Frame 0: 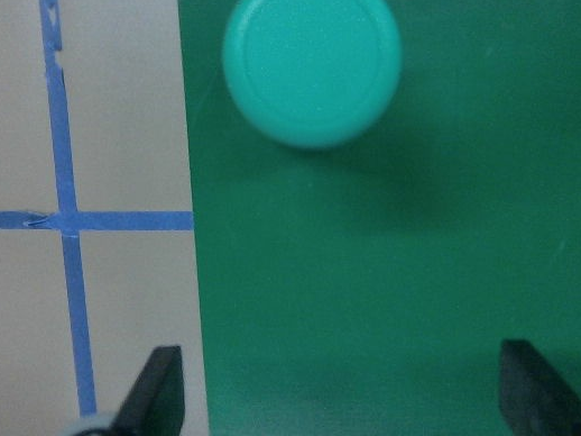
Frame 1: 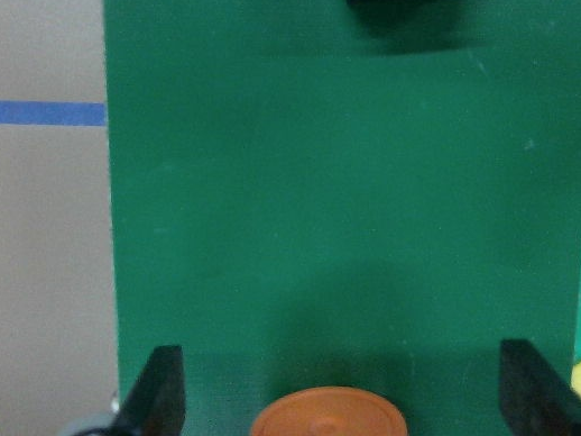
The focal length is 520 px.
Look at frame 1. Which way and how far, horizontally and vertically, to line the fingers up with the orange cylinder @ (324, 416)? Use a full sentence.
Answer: For a straight-on approach to the orange cylinder @ (324, 416), shift the end effector 0.4 centimeters left and 2.2 centimeters down.
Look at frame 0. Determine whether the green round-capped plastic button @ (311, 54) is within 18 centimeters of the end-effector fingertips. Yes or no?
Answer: yes
